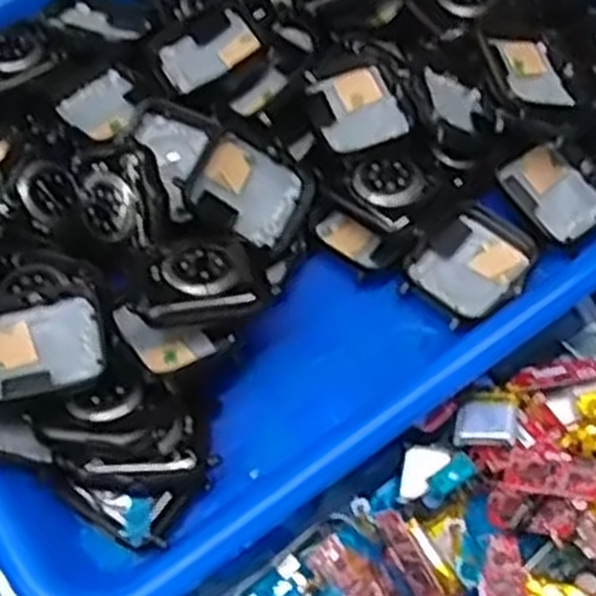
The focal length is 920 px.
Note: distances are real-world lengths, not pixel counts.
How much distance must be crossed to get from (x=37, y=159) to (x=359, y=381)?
137 millimetres

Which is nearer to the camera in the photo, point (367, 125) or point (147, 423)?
point (147, 423)

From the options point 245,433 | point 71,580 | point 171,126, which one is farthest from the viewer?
point 171,126

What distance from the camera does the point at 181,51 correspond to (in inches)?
13.87

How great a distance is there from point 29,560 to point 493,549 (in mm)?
138

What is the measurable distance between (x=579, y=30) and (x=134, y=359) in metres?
0.213

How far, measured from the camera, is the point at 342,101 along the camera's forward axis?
13.40 inches

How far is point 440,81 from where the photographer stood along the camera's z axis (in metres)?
0.344

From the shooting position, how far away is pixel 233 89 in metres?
0.337

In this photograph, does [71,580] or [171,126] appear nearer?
[71,580]

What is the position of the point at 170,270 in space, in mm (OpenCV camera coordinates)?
(-40, -9, 290)

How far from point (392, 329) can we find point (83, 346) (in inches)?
4.10

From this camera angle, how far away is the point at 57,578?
10.14 inches

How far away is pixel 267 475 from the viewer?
29.2 cm

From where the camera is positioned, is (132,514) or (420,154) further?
(420,154)

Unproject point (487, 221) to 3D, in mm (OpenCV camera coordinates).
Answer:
(68, -27, 329)

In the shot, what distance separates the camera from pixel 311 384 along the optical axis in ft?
1.015

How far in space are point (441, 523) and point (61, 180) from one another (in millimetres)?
175

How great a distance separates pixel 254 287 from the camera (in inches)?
11.52

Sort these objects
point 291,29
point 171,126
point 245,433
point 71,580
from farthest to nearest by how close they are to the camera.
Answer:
point 291,29
point 171,126
point 245,433
point 71,580

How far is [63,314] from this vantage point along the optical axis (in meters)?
0.295

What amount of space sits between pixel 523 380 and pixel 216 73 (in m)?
0.157

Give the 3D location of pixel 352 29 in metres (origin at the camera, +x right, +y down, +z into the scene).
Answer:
(0.021, -0.105, 0.361)
